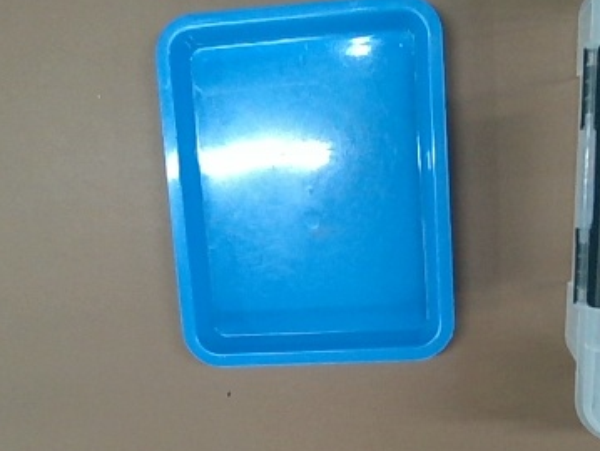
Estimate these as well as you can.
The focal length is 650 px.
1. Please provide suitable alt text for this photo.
An empty blue tray rests on a plain brown surface, with part of a pale, translucent object visible at the right edge.
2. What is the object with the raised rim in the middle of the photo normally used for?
It is normally used for holding, sorting or carrying small items.
3. Depth to pixel x=423, y=418, please.
25.0 in.
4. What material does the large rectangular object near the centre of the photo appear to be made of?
It appears to be made of glossy, moulded plastic.
